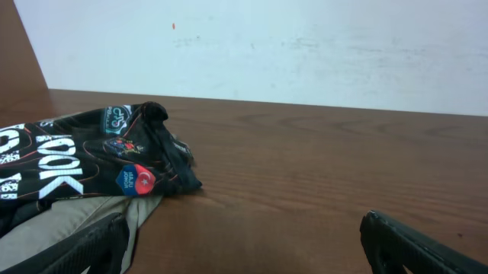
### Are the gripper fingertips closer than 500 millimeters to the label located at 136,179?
Yep

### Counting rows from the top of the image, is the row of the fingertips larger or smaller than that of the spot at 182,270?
Smaller

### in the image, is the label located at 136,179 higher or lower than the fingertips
Higher

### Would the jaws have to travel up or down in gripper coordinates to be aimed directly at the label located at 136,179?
Down

